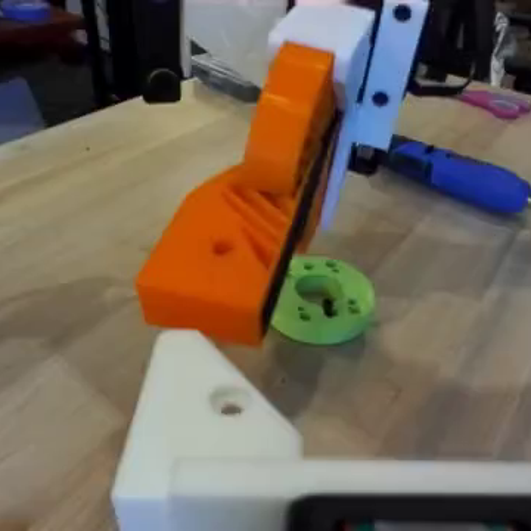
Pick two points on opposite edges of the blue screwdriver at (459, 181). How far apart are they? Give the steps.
Actual size ~ 4.3 cm
Endpoints: (454, 197), (468, 158)
Size in pixels = sqrt((468 - 454)**2 + (197 - 158)**2) = 41 px
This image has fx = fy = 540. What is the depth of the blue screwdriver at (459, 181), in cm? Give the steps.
Distance from the camera = focal length * actual size / size in pixels = 540 * 4.3 / 41 = 56.6 cm
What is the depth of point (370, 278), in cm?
46.9
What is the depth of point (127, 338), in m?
0.391
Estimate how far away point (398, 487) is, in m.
0.078
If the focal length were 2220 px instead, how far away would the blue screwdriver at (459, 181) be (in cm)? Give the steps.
Distance from the camera = focal length * actual size / size in pixels = 2220 * 4.3 / 41 = 232.8 cm
